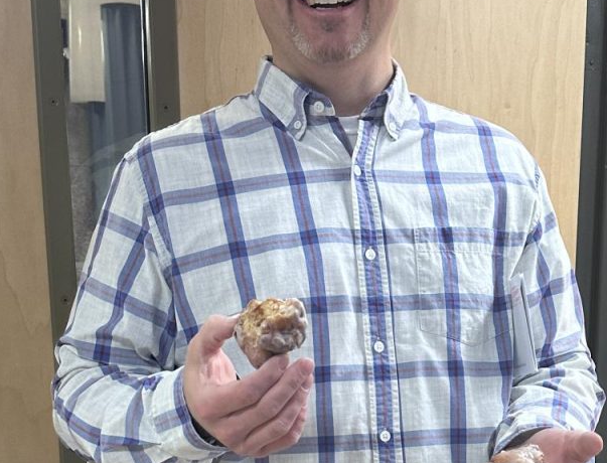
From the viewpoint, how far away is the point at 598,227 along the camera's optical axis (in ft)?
4.94

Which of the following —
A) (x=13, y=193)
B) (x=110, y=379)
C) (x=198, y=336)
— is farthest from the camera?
(x=13, y=193)

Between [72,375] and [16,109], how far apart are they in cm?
47

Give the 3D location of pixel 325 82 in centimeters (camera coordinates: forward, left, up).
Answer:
(111, -3, 21)

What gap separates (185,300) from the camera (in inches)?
41.0

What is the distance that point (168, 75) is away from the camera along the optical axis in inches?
51.5

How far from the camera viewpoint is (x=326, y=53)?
3.48 ft

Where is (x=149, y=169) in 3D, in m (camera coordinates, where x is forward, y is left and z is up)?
(1.07, 0.20, 0.08)

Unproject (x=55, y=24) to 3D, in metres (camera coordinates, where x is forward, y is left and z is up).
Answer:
(1.26, 0.38, 0.32)

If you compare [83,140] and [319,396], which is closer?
[319,396]

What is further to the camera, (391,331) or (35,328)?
(35,328)

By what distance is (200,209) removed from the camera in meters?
1.05

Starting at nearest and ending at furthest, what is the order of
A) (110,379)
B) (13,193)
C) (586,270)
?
1. (110,379)
2. (13,193)
3. (586,270)

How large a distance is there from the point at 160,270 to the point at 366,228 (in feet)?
0.91

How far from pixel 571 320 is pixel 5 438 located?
0.91 meters

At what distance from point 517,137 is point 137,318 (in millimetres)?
813

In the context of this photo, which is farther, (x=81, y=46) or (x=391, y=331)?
(x=81, y=46)

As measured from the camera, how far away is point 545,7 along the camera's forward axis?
1452 mm

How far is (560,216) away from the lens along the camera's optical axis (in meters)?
1.51

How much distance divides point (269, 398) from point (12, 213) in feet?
2.18

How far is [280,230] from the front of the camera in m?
1.04

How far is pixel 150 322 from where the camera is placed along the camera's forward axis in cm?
105

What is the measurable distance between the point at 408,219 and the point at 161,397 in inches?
15.6
